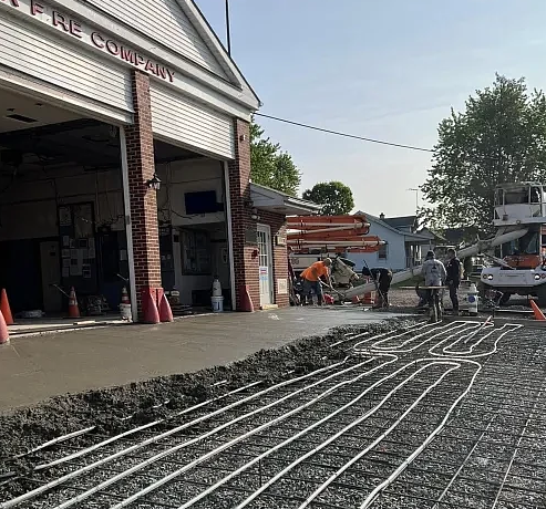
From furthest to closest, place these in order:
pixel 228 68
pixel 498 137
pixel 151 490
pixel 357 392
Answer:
1. pixel 498 137
2. pixel 228 68
3. pixel 357 392
4. pixel 151 490

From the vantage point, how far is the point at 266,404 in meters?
6.06

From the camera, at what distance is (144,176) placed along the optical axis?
1154 cm

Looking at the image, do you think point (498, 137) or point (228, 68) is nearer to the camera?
point (228, 68)

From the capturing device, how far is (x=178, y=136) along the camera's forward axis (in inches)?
507

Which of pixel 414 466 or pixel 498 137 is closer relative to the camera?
pixel 414 466

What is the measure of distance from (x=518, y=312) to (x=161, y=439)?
14.2 m

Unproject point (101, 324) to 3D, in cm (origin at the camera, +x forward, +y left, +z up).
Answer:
(1096, 290, -119)

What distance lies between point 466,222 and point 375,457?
3959cm

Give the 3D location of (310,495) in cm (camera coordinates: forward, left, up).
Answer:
(377, -22, -142)

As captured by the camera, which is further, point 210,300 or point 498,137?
point 498,137

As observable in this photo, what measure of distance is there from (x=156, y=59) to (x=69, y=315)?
574 cm

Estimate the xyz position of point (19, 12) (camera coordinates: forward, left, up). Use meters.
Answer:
(8.74, 3.40, 3.25)

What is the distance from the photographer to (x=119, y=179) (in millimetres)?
16074

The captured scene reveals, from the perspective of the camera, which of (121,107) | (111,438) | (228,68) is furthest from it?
(228,68)

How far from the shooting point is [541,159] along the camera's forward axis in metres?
40.1

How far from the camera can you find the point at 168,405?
18.9ft

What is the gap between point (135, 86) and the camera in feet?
37.3

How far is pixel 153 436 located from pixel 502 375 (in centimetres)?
451

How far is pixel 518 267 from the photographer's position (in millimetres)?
19370

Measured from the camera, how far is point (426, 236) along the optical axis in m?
58.9

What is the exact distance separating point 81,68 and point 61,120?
257 cm

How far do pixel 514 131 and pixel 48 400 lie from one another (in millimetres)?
40396
